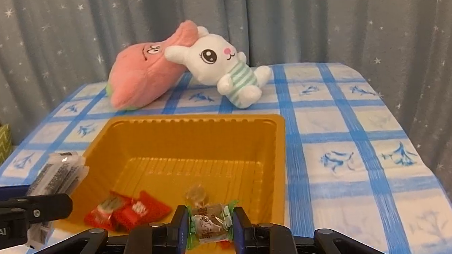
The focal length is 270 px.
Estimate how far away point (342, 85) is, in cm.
54.3
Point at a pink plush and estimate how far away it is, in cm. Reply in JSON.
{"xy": [141, 77], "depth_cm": 50.6}
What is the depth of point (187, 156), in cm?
41.1
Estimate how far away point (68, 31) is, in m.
0.716
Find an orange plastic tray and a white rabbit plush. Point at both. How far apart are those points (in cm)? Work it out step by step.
Orange plastic tray: at (278, 151), depth ≈ 30.6 cm
White rabbit plush: at (225, 65), depth ≈ 47.2 cm
Difference in the image plane ≈ 16.0 cm
Depth difference = 47.2 − 30.6 = 16.6 cm
Distance = √(difference in the image plane² + depth difference²) = √(16.0² + 16.6²) = 23.1 cm
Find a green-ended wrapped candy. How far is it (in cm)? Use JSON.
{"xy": [208, 222], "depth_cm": 13.2}
